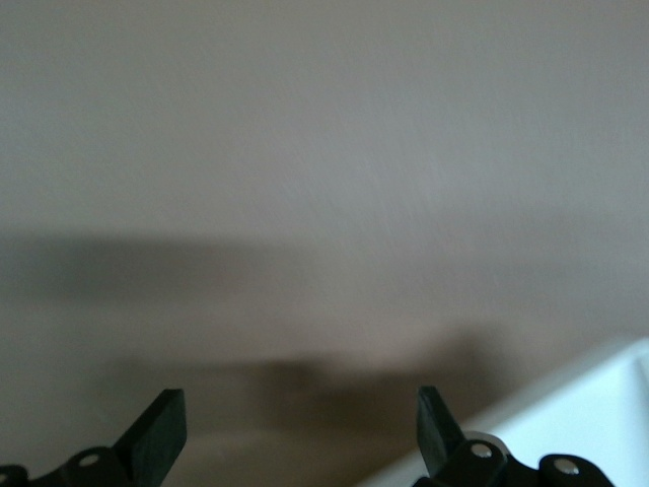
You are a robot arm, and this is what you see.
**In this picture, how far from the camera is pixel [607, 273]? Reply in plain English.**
The depth of pixel [607, 273] is 23.5 cm.

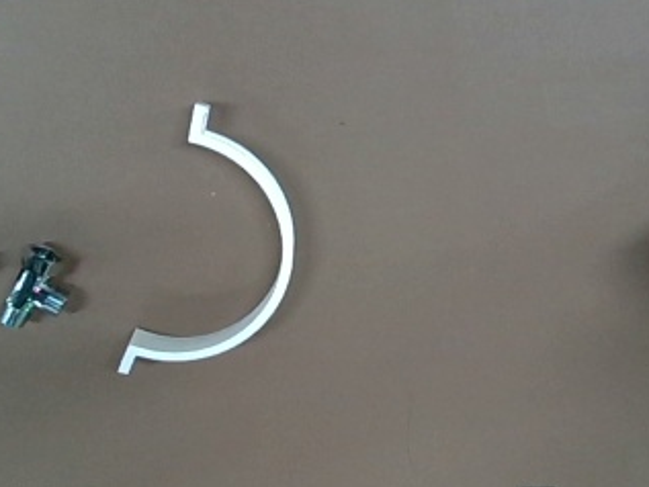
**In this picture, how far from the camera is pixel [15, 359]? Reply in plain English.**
The depth of pixel [15, 359] is 57.1 cm.

